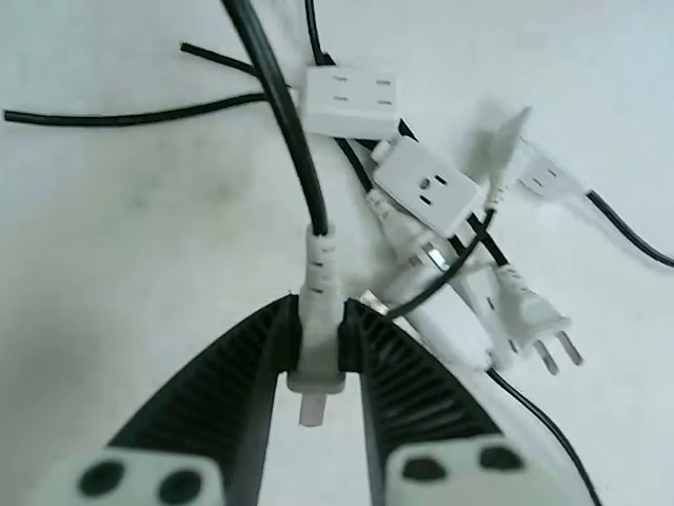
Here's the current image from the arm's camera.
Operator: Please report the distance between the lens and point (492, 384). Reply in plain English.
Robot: Along the camera's viewing axis, point (492, 384) is 244 mm out.
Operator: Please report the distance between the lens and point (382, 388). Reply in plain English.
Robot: Along the camera's viewing axis, point (382, 388) is 99 mm out.
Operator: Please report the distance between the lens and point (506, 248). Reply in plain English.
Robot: Along the camera's viewing axis, point (506, 248) is 265 mm out.
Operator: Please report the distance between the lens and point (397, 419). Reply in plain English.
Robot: Along the camera's viewing axis, point (397, 419) is 90 mm out.
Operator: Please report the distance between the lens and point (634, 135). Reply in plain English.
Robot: Along the camera's viewing axis, point (634, 135) is 299 mm out.
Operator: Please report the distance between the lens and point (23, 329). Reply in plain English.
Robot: Along the camera's viewing axis, point (23, 329) is 216 mm out.
